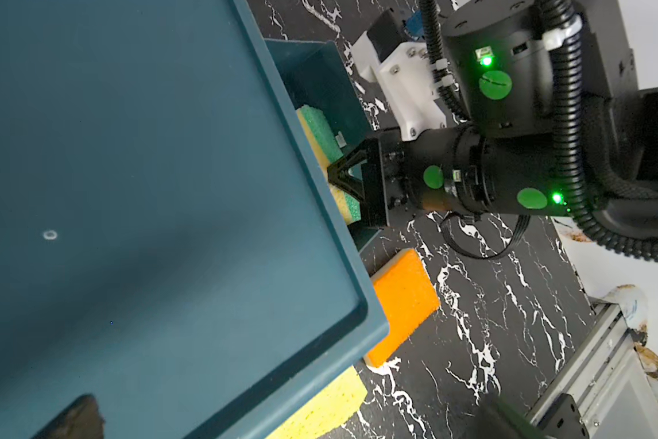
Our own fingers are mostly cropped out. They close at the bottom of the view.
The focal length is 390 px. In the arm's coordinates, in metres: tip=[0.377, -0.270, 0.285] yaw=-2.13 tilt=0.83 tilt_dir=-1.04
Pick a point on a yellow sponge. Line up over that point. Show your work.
Yellow sponge: at (340, 400)
Where the gripper would land: (231, 381)
Offset right in the picture ≈ 0.175 m
Offset up in the picture ≈ -0.061 m
Picture right, in the arm's axes = (cos(yaw), sin(yaw)) = (cos(-2.13), sin(-2.13)) = (-0.531, -0.848)
Picture up, in the arm's axes = (-sin(yaw), cos(yaw)) = (0.848, -0.531)
Move = offset right × picture right + offset up × picture up = 0.175 × (-0.531, -0.848) + (-0.061) × (0.848, -0.531) = (-0.145, -0.116) m
Target = tip + move = (0.377, -0.270) + (-0.145, -0.116) = (0.232, -0.386) m
Distance to move = √((-0.145)² + (-0.116)²) = 0.186 m
Lined up before the move (within 0.02 m)? 0.186 ≥ 0.02, so no
